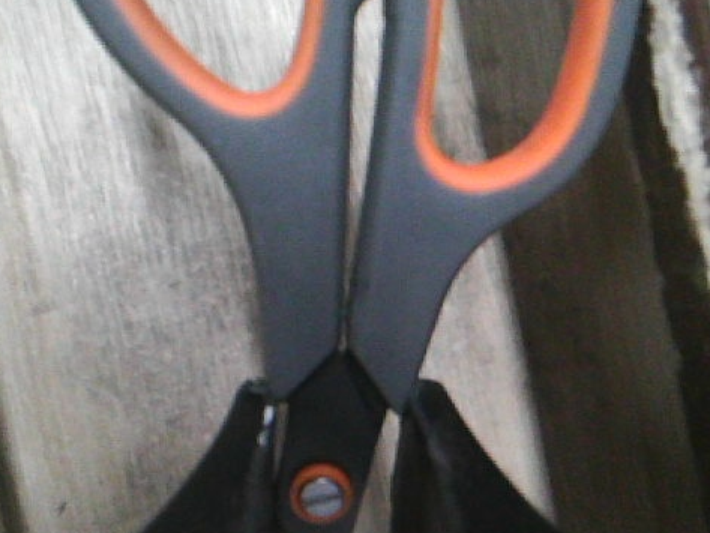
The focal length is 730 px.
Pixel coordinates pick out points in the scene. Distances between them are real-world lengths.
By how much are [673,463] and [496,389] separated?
0.07 metres

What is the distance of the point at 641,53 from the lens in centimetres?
10.8

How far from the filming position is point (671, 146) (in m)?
0.11

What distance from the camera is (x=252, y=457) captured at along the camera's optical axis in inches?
3.57

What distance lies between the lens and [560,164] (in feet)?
0.34

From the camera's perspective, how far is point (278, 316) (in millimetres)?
105

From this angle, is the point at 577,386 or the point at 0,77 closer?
the point at 0,77

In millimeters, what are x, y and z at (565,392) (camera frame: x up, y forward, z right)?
(-33, 196, 55)

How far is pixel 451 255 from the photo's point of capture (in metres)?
0.11

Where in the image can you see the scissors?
(347,195)

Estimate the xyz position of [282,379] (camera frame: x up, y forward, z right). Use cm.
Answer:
(-1.6, 10.8, -1.1)

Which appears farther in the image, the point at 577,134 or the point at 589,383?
the point at 589,383

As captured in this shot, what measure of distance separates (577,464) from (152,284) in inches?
4.65

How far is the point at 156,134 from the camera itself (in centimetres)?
16.2

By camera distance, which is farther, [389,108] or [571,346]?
[571,346]

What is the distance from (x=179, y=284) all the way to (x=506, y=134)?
92 mm

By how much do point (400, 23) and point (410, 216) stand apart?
27 mm

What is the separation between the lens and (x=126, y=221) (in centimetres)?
16.0
